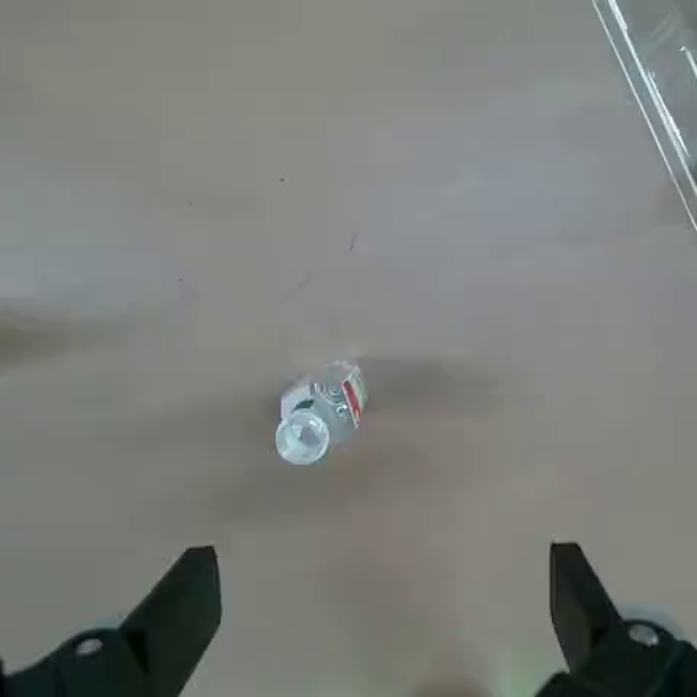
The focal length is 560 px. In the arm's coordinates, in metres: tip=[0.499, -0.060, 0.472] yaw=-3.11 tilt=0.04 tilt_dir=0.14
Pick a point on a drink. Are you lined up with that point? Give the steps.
Drink: at (323, 407)
Spot straight below the gripper: (429, 349)
Gap right in the picture: about -0.085 m
Gap up in the picture: about -0.028 m
Picture right, in the arm's axes = (cos(yaw), sin(yaw)) = (cos(-3.11), sin(-3.11)) = (-1.000, -0.032)
Picture up, in the arm's axes = (-sin(yaw), cos(yaw)) = (0.032, -1.000)
Move = gap right * picture right + gap up * picture up = -0.085 * (-1.000, -0.032) + (-0.028) * (0.032, -1.000) = (0.084, 0.031) m
Target = tip + move = (0.499, -0.060) + (0.084, 0.031) = (0.583, -0.029) m
Distance to move = sqrt(0.084^2 + 0.031^2) = 0.090 m
Lined up (within 0.02 m)? 0.090 >= 0.02, so no
